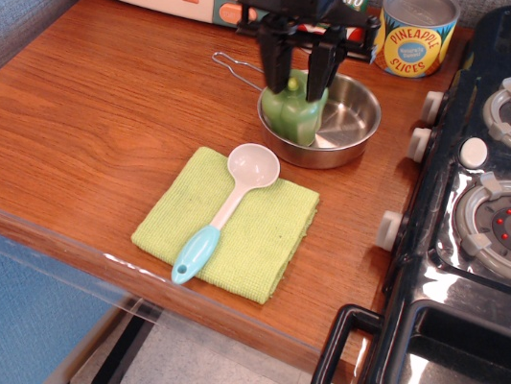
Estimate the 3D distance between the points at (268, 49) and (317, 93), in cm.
4.7
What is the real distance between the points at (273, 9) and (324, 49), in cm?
4.5
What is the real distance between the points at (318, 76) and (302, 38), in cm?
2.8
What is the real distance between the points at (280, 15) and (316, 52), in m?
0.04
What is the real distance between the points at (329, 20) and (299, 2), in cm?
2.3
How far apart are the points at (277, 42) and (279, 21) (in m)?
0.01
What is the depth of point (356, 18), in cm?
38.3
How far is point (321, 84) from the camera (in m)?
0.41
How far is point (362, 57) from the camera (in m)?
0.39
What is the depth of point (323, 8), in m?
0.39
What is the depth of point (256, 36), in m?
0.43
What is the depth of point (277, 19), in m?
0.41
